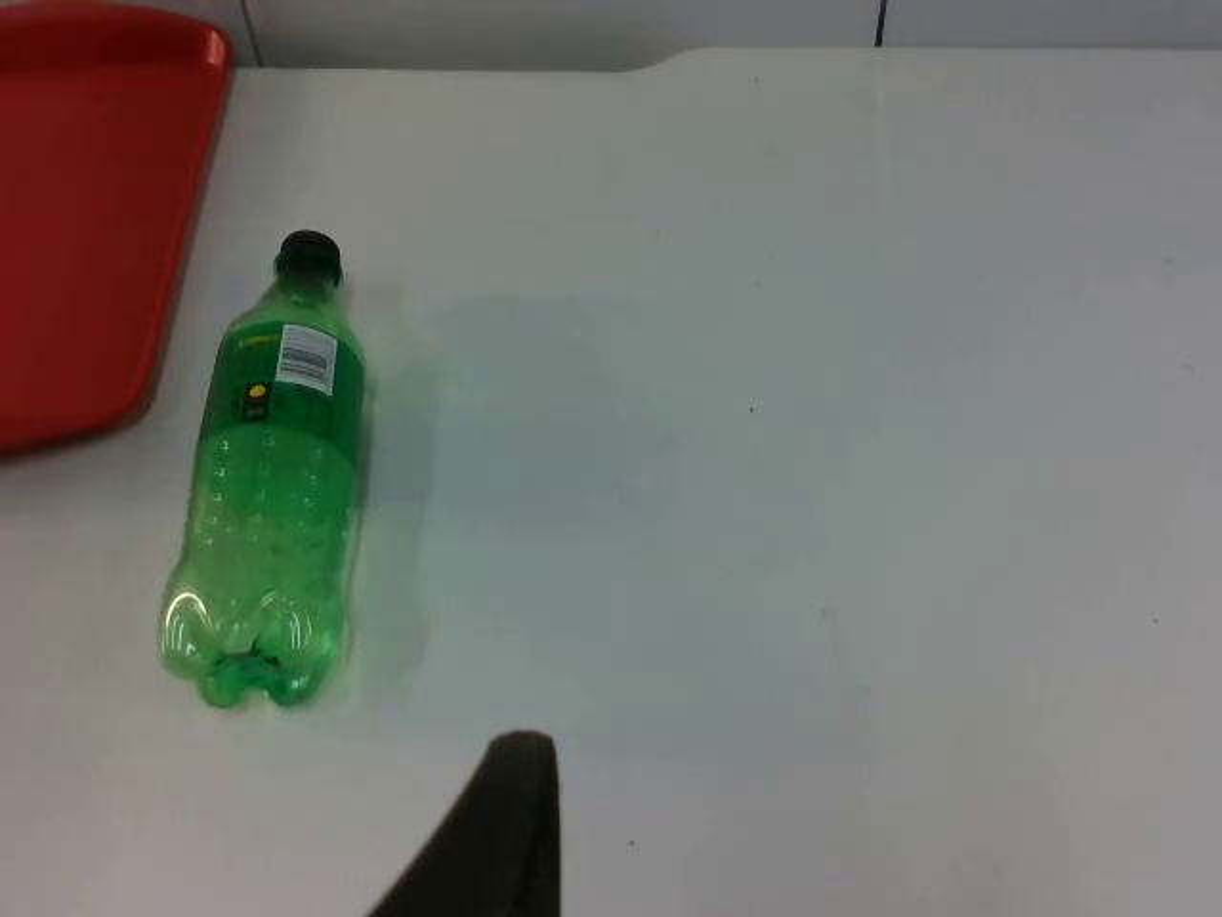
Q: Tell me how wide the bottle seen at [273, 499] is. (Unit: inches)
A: around 2.6 inches
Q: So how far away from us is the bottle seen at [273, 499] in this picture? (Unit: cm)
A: around 44.2 centimeters
